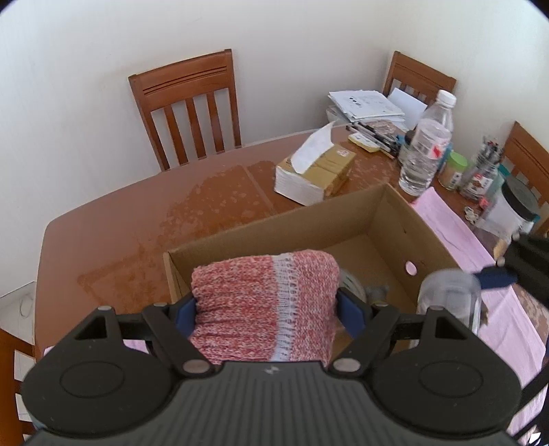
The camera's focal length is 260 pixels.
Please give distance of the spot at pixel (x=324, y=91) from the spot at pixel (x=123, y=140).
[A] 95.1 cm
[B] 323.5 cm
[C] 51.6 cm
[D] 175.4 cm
A
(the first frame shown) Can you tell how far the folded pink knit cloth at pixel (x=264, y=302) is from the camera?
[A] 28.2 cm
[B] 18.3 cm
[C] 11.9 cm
C
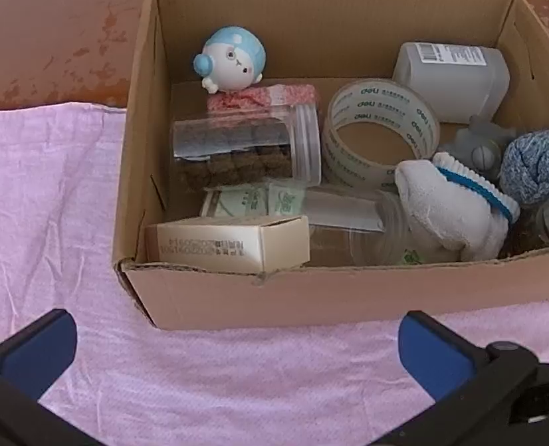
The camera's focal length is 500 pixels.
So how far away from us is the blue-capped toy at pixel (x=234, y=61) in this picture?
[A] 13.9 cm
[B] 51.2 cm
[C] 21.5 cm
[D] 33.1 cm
D
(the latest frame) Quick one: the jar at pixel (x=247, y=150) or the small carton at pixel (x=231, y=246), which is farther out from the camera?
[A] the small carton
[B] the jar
B
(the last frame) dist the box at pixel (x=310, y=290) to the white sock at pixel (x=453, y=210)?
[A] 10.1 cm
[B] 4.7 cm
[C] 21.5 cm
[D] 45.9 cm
A
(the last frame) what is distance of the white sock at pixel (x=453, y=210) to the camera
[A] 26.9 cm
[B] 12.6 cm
A
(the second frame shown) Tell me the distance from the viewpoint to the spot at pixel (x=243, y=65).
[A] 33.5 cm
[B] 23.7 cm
A
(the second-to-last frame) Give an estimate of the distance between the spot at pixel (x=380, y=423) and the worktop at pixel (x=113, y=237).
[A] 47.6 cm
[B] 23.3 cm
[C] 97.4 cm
A
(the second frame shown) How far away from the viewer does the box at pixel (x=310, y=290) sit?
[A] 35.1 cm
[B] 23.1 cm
B
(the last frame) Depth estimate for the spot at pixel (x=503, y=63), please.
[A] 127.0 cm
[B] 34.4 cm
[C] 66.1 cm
B
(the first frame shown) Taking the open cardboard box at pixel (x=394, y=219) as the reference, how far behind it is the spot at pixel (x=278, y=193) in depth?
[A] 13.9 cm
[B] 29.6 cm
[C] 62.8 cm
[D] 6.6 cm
A
